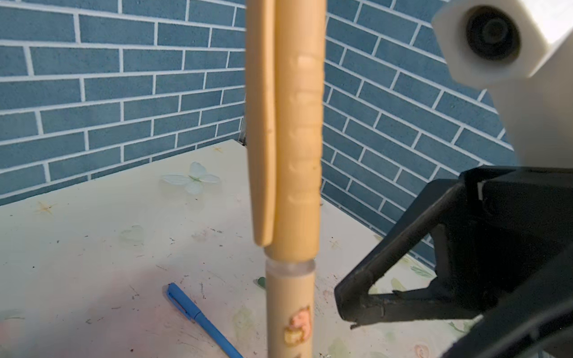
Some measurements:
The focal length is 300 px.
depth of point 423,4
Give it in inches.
22.0 in.
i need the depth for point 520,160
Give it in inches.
5.1 in.
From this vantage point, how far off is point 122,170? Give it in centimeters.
58.0 cm.
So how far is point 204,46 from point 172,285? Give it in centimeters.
42.6 cm.
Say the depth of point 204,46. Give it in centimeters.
60.4 cm.
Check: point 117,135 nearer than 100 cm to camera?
Yes.
